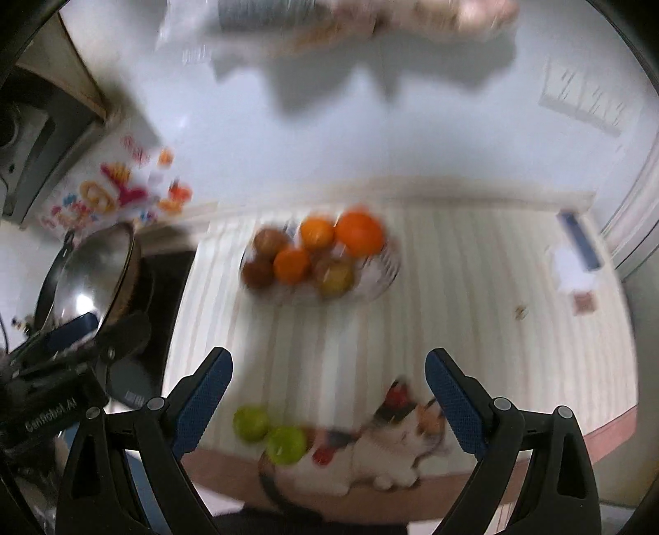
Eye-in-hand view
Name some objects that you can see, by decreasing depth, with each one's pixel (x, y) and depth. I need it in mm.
- orange fruit: [316, 233]; 411 mm
- brown round fruit: [268, 242]; 410 mm
- brown round fruit: [257, 274]; 399 mm
- orange fruit: [292, 266]; 393 mm
- orange fruit: [361, 234]; 374 mm
- brown round fruit: [334, 278]; 363 mm
- green apple: [251, 423]; 302 mm
- green apple: [285, 445]; 278 mm

